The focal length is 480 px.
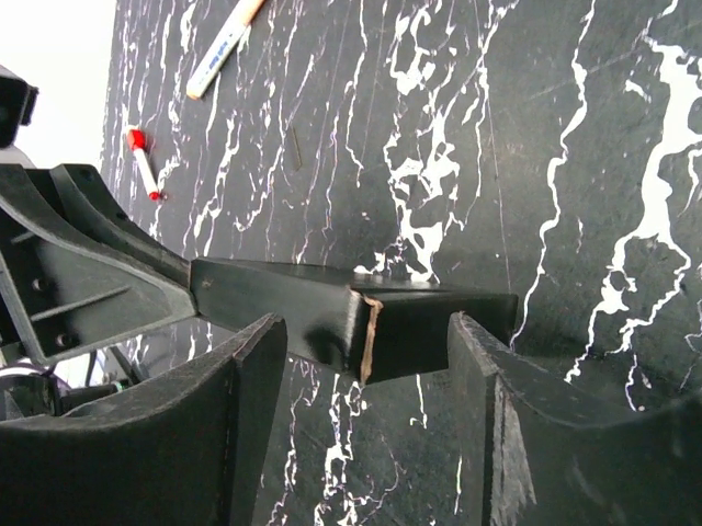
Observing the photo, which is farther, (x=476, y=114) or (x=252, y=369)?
(x=476, y=114)

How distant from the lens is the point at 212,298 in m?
0.217

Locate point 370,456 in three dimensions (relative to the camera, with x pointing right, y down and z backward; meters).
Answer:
(0.010, 0.102, -0.250)

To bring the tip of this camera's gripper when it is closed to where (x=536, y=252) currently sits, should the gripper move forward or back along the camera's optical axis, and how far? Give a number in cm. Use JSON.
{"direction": "forward", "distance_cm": 3.2}

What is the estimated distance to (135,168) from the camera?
0.562 m

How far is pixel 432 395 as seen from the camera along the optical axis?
8.63 inches

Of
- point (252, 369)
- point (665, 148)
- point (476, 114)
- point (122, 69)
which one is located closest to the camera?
point (252, 369)

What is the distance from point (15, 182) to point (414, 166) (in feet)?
0.625

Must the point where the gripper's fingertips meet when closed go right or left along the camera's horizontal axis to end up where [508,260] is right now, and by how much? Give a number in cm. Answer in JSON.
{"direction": "right", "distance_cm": 6.0}

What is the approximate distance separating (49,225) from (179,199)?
233 millimetres

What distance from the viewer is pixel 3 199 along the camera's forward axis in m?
0.227

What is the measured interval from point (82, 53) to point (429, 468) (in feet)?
2.280

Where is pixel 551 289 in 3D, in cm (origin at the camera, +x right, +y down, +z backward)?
(7.7, 1.0, -17.6)

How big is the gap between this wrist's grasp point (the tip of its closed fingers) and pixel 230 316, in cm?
7.6

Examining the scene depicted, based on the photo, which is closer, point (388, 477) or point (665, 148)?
point (665, 148)

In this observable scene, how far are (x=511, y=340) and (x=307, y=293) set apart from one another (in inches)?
3.44

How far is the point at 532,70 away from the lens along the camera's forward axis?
0.185m

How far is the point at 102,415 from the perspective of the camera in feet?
0.242

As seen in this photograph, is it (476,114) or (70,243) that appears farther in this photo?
(70,243)

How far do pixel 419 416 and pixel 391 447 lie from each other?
0.089 ft

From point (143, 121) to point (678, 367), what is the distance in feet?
1.825

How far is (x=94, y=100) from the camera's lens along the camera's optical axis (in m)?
0.678

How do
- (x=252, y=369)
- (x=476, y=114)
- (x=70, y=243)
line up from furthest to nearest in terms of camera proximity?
(x=70, y=243) > (x=476, y=114) > (x=252, y=369)

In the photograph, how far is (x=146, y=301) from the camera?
23.4 centimetres

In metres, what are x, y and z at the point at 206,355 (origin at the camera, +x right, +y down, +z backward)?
(-0.032, 0.021, -0.110)

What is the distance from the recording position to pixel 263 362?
0.411 ft

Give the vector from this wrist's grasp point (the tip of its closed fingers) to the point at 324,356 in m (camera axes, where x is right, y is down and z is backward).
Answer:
(-0.013, 0.010, -0.001)
